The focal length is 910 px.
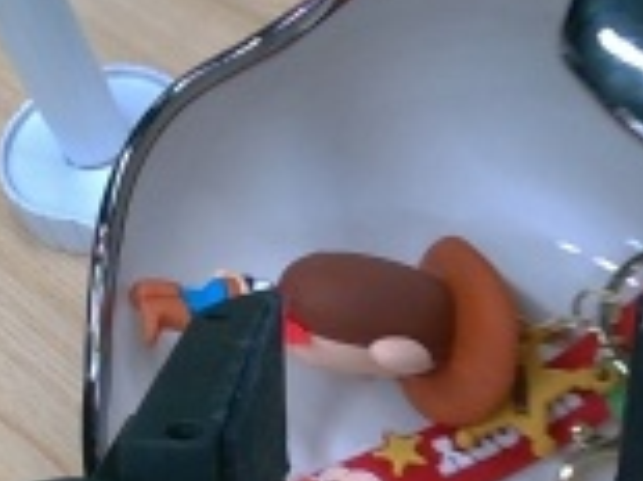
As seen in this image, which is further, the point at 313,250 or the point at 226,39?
the point at 226,39

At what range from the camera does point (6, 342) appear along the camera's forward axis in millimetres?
248

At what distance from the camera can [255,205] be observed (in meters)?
0.175

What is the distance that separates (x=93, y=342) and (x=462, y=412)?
70 millimetres

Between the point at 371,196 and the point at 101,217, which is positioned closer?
the point at 101,217

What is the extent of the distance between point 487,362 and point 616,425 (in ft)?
0.098

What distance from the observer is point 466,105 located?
17.5 centimetres

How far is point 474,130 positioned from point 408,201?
19 millimetres

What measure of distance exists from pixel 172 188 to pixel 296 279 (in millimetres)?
27

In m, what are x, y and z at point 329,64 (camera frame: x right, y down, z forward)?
(0.002, -0.032, 0.169)

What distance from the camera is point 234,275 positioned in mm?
168

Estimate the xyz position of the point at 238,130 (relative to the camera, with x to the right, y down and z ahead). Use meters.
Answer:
(-0.015, -0.020, 0.168)

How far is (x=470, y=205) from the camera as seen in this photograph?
0.608ft

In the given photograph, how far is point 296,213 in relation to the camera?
0.588 feet

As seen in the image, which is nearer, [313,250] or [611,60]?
[611,60]

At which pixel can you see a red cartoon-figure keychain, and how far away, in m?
[421,354], 0.165 m

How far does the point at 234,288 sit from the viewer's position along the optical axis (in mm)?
166

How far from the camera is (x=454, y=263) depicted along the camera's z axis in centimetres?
17.9
